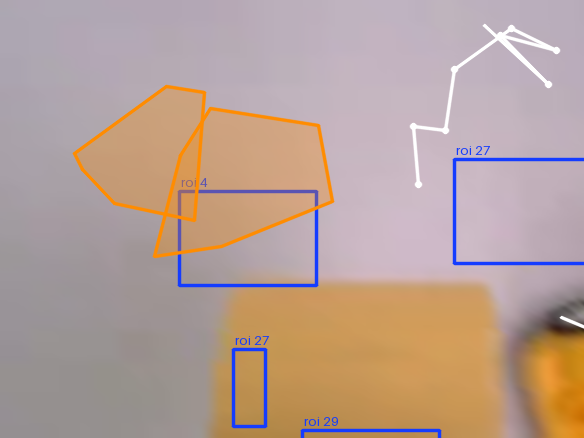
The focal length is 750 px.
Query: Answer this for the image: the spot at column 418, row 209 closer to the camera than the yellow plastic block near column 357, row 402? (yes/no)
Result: no
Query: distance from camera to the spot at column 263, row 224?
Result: The distance from the camera to the spot at column 263, row 224 is 20.2 cm.
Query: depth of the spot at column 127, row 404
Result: The distance between the lens and the spot at column 127, row 404 is 19.7 cm.
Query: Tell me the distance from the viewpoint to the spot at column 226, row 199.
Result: The camera sees the spot at column 226, row 199 at a depth of 20.1 cm.
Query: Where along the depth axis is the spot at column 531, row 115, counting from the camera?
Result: In camera coordinates, the spot at column 531, row 115 has a depth of 21.0 cm.
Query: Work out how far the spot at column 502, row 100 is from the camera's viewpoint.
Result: The spot at column 502, row 100 sits 20.9 cm from the camera.
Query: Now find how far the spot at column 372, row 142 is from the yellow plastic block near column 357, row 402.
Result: Between the yellow plastic block near column 357, row 402 and the spot at column 372, row 142, the distance is 13.2 cm.
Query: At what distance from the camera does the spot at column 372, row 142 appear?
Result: The spot at column 372, row 142 appears at a camera distance of 20.5 cm.
